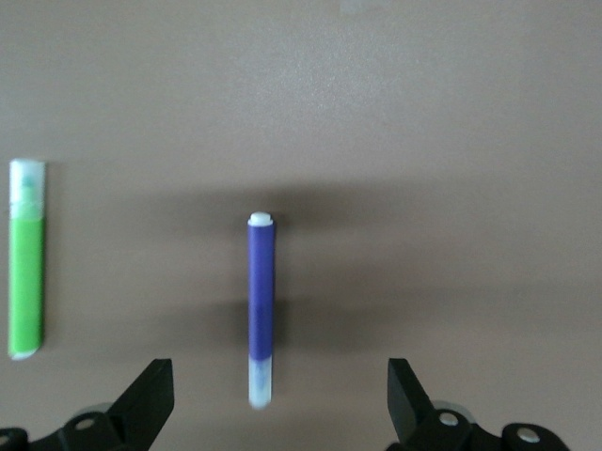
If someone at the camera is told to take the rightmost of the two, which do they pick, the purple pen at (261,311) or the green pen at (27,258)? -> The purple pen
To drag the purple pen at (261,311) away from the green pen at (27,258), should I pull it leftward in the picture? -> No
